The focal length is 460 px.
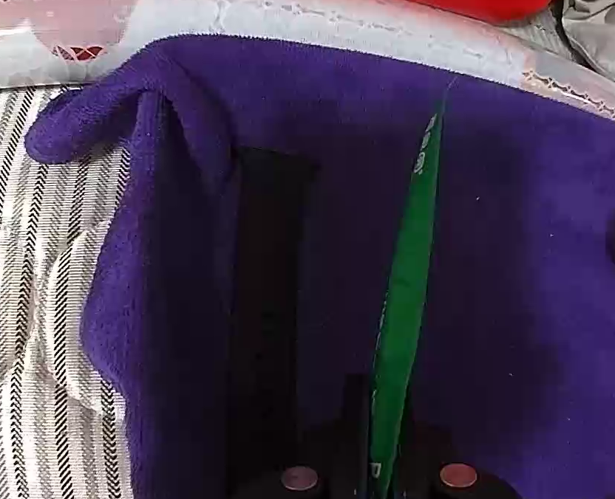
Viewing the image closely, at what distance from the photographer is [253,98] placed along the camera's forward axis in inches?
5.72

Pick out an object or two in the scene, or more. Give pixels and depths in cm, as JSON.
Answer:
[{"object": "flat green packet", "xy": [410, 291], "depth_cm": 9.5}, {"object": "purple towel", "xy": [528, 276], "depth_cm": 17.7}]

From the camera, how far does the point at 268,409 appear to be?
132 mm

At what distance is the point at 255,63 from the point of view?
0.14 m

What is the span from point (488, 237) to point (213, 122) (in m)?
0.12

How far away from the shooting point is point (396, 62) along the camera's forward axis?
15.4 cm

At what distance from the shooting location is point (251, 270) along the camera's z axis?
14.6 cm

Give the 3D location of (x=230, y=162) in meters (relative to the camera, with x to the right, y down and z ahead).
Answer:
(-0.026, -0.029, 0.150)

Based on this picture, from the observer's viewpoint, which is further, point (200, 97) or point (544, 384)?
point (544, 384)

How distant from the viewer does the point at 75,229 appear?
141mm

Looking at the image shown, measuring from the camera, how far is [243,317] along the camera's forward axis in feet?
0.46

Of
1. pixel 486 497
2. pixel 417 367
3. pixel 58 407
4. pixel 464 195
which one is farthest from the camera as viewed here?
pixel 464 195

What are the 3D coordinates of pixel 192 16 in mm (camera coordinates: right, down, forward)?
(-41, -78, 135)

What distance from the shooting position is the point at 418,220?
0.10 m

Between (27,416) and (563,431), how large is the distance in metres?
0.20

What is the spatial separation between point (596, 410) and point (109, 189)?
0.22 m

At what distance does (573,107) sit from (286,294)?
160 mm
